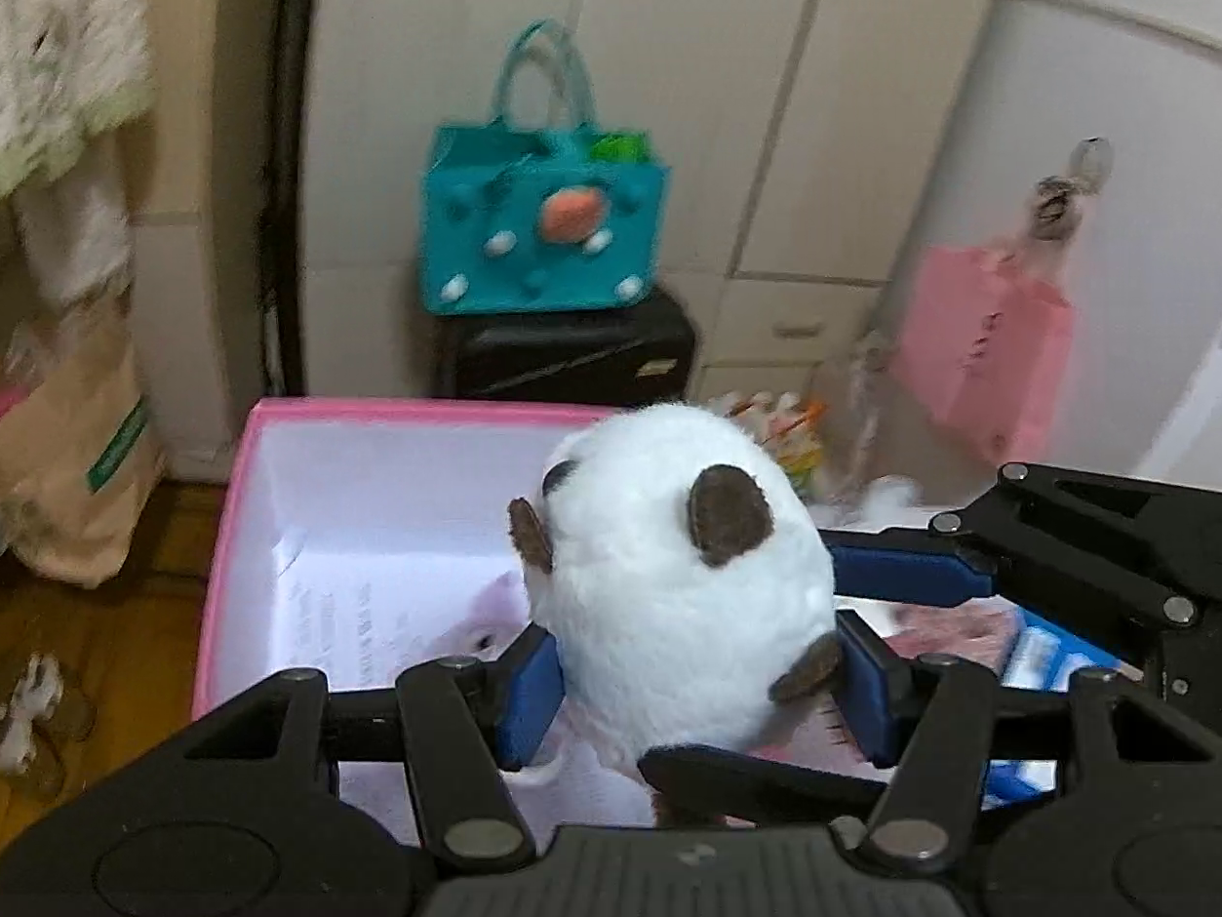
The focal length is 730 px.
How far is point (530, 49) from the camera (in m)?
0.84
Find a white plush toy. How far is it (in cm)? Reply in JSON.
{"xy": [681, 579], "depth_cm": 13.2}
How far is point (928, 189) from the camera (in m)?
1.26
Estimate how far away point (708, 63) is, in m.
0.95
